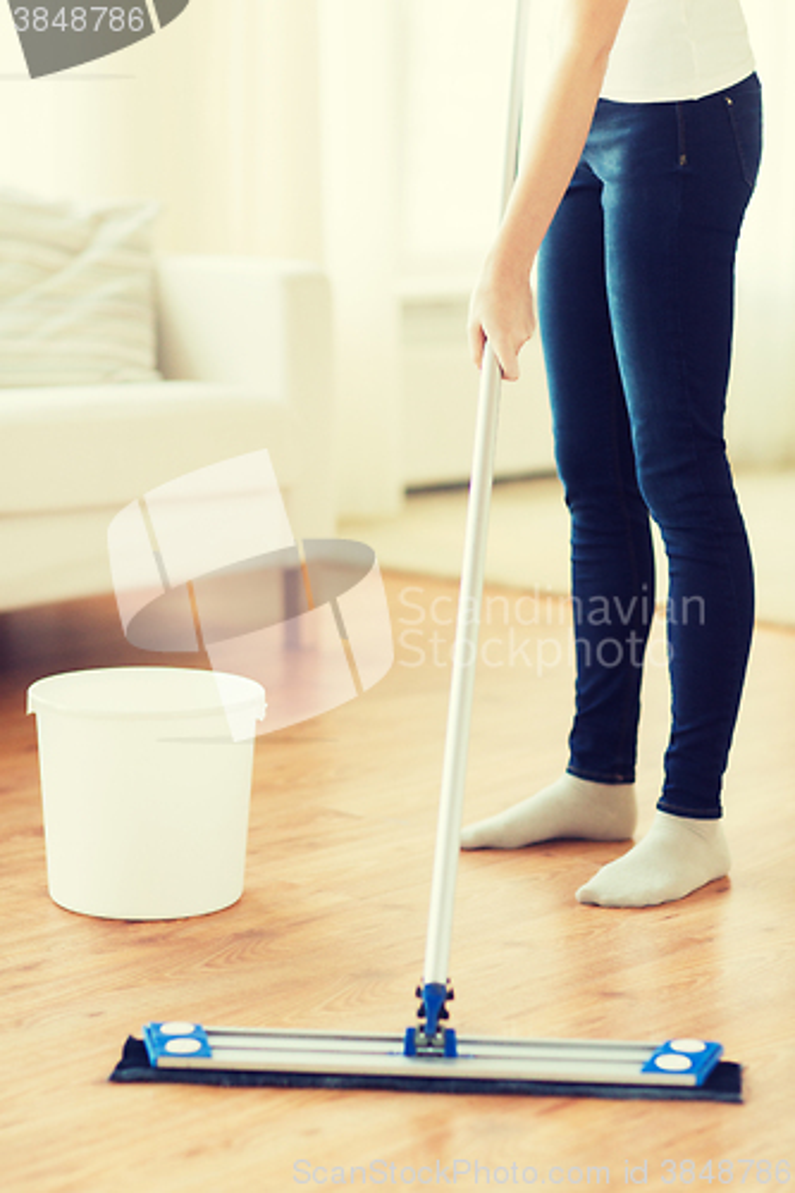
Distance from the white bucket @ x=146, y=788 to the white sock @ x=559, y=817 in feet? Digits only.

1.9

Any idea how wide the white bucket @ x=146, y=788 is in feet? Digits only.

0.9

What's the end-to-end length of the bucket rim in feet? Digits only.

0.9

